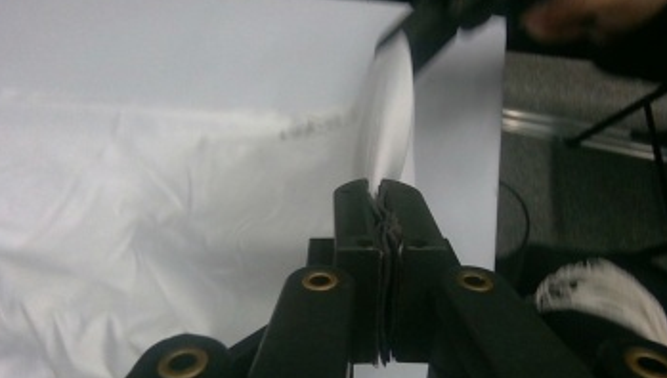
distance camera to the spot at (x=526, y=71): 133.2 cm
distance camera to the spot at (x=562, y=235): 94.7 cm
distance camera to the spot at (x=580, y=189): 102.9 cm
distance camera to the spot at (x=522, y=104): 123.0 cm
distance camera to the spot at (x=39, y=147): 27.9 cm
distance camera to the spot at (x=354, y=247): 8.1 cm
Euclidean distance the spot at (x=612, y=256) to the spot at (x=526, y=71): 126.7 cm
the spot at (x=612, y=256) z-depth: 22.7 cm
